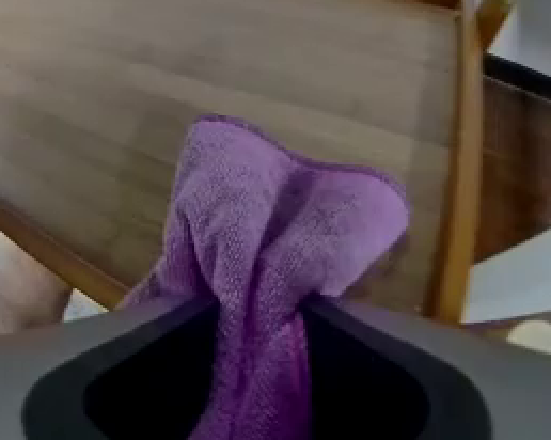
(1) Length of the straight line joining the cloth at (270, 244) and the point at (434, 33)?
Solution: 18.7 centimetres.
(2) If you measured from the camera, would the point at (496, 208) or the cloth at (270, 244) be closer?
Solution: The cloth at (270, 244).
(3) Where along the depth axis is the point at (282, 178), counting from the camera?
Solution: 11.9 centimetres.
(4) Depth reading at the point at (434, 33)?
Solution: 18.1 centimetres.
